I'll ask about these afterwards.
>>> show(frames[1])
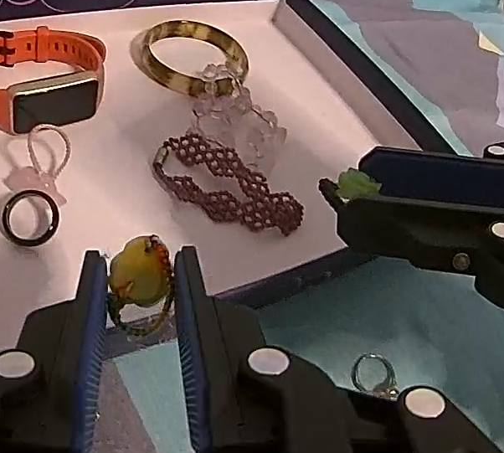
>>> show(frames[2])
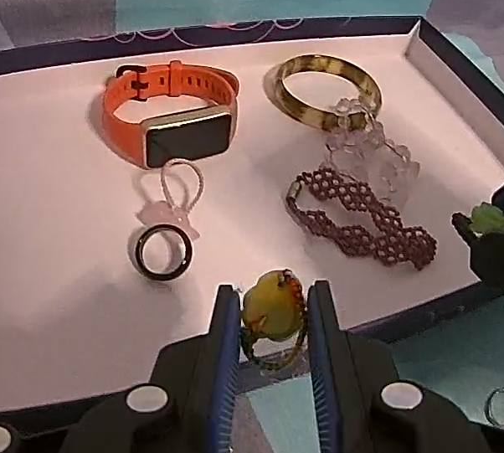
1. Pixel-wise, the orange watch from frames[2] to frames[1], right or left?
left
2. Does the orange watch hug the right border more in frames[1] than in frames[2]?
no
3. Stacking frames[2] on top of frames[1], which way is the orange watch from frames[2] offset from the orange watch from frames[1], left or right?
right
